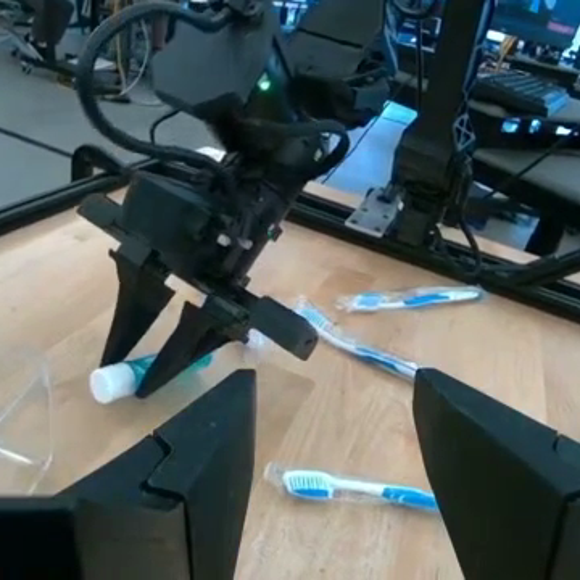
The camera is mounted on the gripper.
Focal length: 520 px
Q1. Is the white cap at (x=113, y=379) neither left of the centre nor in the exact middle of the photo?
A1. no

Q2. As a diptych made by cutting this image in two, which panel shows the white cap at (x=113, y=379), right or left?
A2. left

